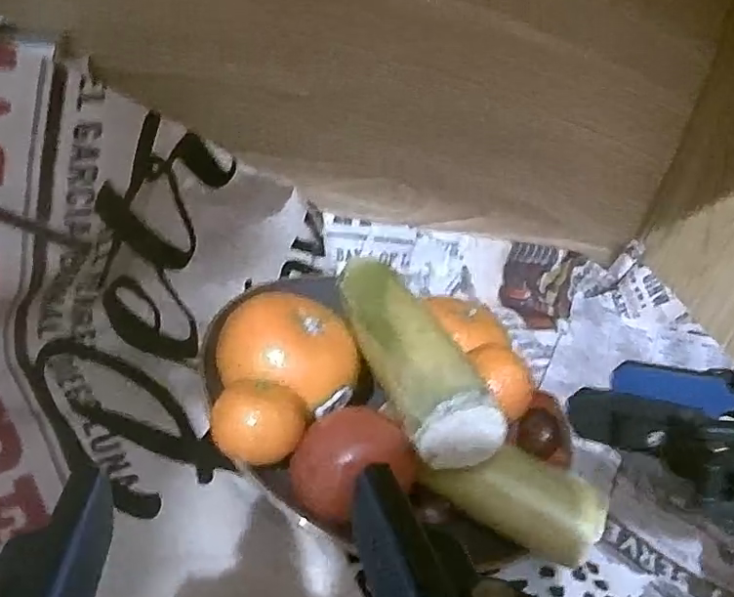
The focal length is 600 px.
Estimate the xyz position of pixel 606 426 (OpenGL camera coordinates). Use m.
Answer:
(0.087, -0.043, -0.199)

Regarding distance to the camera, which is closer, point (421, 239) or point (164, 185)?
point (164, 185)

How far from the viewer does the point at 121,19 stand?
286 millimetres

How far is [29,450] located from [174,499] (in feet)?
0.197

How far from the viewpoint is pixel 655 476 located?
13.56 inches

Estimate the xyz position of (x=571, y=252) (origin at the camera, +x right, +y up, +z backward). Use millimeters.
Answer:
(189, 42, -529)

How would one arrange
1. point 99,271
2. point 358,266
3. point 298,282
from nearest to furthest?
1. point 99,271
2. point 358,266
3. point 298,282

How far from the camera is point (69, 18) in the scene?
0.894ft

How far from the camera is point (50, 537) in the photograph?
81 millimetres

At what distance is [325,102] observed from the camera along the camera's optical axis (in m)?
0.365

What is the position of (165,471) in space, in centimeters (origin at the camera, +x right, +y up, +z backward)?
(-7.8, -6.9, -22.2)

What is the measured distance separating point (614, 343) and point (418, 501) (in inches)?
13.00

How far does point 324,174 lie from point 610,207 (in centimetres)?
28.1

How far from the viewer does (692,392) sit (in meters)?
0.222

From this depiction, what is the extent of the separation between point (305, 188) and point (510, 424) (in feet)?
0.715

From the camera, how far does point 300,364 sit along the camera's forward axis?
0.236 m

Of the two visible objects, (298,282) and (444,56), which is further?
(444,56)

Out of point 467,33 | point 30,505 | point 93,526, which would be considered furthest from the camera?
point 467,33

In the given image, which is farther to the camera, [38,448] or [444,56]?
[444,56]

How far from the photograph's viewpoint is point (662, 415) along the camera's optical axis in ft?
0.604

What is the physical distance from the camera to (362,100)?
14.72 inches

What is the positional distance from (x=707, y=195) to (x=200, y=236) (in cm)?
43.4
